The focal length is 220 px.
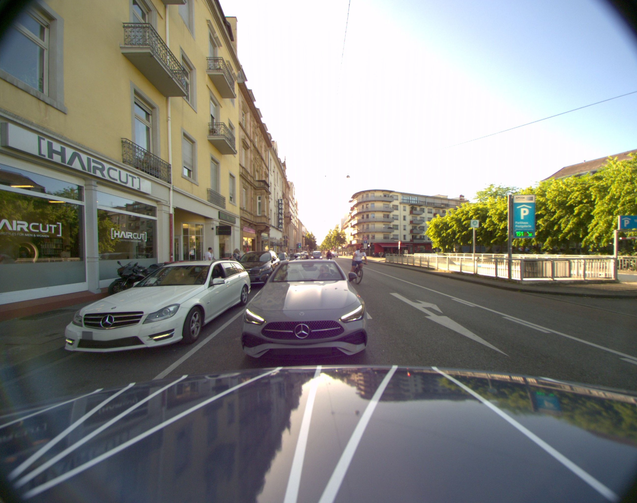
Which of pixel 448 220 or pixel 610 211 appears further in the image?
pixel 448 220

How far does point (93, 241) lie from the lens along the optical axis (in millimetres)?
6687

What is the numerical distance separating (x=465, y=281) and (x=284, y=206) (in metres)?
37.6

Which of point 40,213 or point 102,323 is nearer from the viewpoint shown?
point 102,323

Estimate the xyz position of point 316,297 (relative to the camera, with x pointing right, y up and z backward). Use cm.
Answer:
(-5, -71, -365)

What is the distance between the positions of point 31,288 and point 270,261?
287 inches

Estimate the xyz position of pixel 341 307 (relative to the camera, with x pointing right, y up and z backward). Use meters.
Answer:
(0.31, -0.77, -3.27)

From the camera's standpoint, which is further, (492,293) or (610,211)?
(610,211)

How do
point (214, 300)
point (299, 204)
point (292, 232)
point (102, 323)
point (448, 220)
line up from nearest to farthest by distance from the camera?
point (102, 323), point (214, 300), point (448, 220), point (292, 232), point (299, 204)

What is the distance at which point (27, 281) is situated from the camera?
536 centimetres

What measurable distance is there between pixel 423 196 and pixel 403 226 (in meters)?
12.1

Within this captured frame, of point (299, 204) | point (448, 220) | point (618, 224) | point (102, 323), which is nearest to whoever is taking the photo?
point (102, 323)

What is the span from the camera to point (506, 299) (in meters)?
7.76

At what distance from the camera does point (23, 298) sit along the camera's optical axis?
17.3ft

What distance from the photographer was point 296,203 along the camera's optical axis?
7041cm

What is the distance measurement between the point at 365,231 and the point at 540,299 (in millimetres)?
55199

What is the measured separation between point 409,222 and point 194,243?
6178 cm

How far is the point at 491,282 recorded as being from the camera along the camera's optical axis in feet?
35.4

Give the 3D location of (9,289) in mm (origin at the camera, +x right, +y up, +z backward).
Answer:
(-6961, -809, -5027)

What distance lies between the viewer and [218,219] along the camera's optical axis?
15.1 meters

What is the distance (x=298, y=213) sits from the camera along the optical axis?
77157mm

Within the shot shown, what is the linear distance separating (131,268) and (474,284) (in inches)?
584

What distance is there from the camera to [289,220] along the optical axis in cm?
4591
